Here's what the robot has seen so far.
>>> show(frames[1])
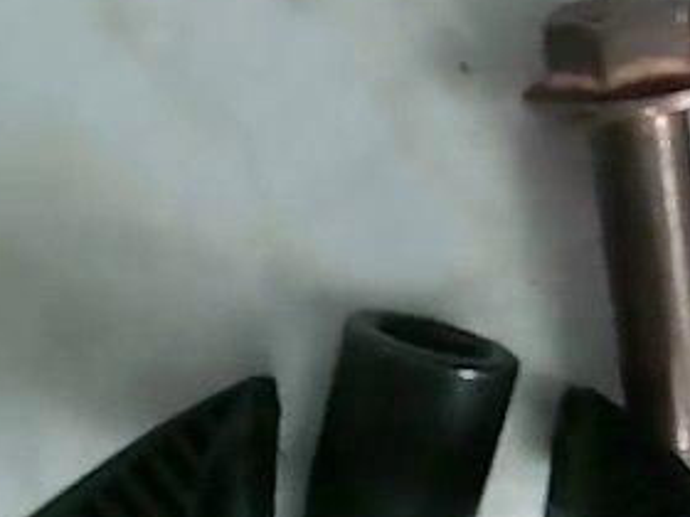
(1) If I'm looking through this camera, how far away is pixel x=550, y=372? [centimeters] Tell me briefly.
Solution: Its depth is about 14.3 cm.
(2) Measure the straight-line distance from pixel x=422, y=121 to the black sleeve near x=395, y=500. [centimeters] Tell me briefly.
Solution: Roughly 4.4 cm in a straight line.
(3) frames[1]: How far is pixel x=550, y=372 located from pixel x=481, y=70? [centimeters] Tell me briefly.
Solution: I get 4.0 cm.
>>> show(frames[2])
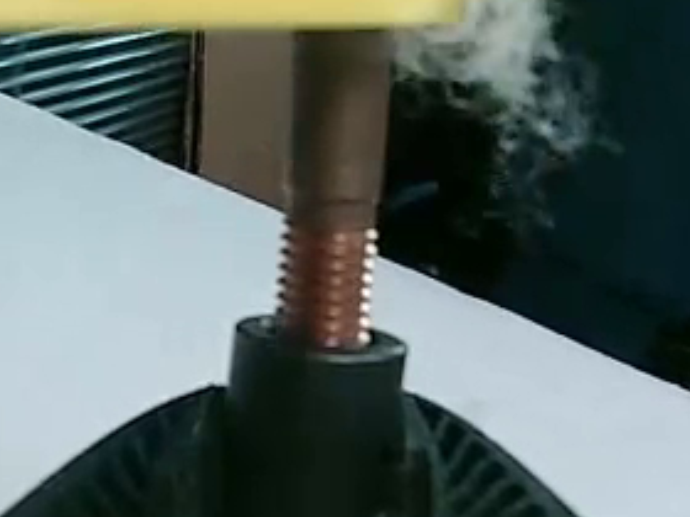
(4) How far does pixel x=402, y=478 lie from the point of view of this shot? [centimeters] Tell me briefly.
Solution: 12.2 cm from the camera.
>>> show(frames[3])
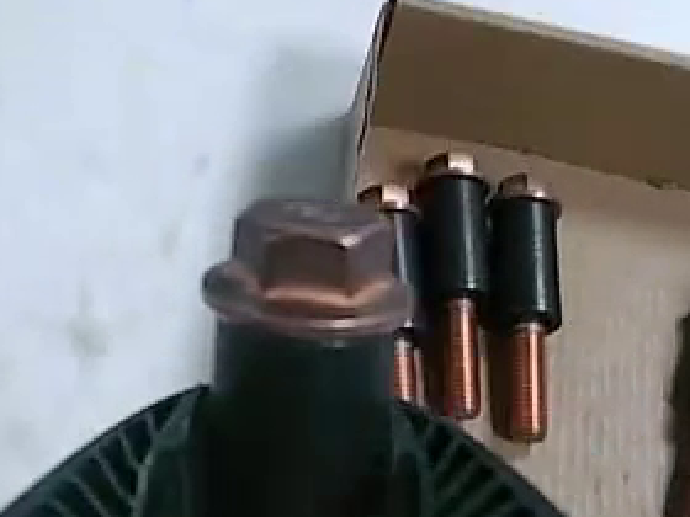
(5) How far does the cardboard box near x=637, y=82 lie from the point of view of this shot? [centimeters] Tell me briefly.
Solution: 30.4 cm from the camera.
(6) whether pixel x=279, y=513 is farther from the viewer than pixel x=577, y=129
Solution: No
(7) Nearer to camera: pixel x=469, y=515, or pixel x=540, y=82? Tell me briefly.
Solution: Pixel x=469, y=515, it seems.
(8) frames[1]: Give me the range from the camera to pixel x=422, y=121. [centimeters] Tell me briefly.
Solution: Its depth is about 13.3 cm.
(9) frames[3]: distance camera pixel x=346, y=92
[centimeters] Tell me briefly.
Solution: Approximately 33.5 cm.
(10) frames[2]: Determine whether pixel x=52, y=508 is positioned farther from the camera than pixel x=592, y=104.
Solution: No
